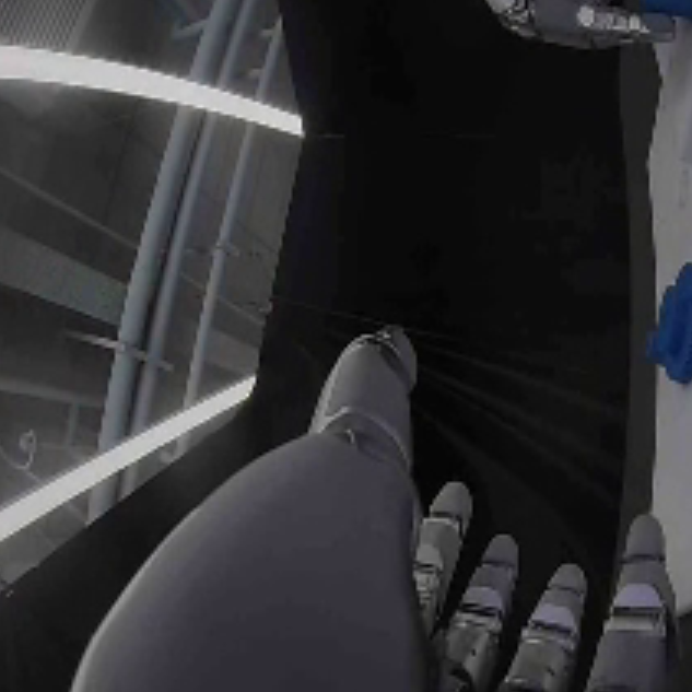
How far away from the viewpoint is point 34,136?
6.081 feet

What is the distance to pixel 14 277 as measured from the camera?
171.8cm

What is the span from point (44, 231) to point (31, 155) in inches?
12.46

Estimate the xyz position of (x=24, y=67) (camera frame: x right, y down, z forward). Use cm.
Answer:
(-96.1, -71.9, 108.5)

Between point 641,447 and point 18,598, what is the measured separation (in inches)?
40.85

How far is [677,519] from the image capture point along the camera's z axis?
0.553ft

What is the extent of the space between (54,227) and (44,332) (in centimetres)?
43.7

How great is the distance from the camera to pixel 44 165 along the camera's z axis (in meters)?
1.92

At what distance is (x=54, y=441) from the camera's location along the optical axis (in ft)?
6.88

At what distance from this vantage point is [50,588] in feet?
2.49

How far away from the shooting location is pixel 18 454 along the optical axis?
1948mm

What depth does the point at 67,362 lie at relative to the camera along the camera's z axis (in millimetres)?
2097

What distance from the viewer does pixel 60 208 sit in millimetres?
2024

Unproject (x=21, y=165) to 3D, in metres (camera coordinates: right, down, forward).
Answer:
(-1.565, -0.758, 1.814)

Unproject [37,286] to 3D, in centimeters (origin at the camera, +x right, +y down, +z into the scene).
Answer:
(-143.5, -26.0, 181.7)
